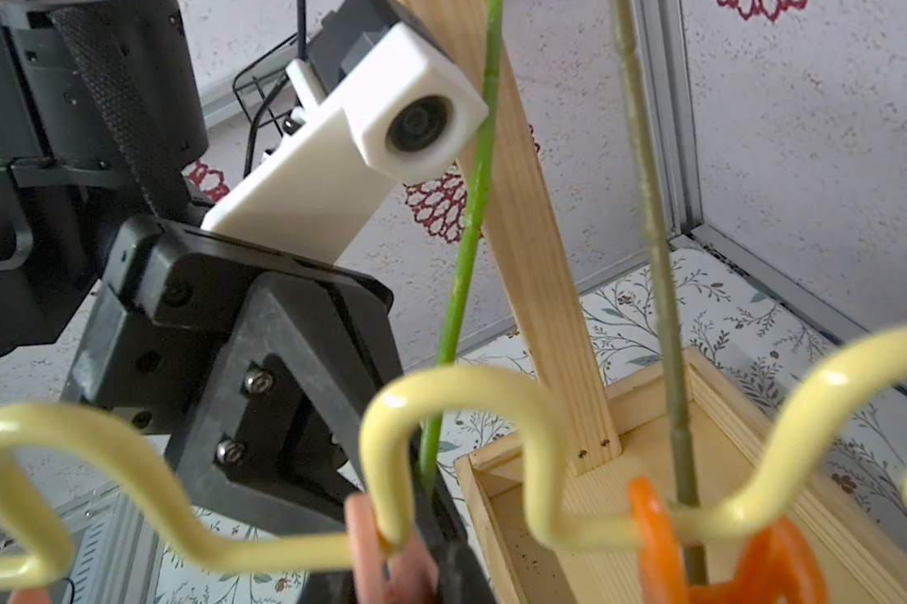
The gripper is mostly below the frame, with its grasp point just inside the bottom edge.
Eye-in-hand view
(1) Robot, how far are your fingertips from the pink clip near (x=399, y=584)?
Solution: 1.6 centimeters from the fingertips.
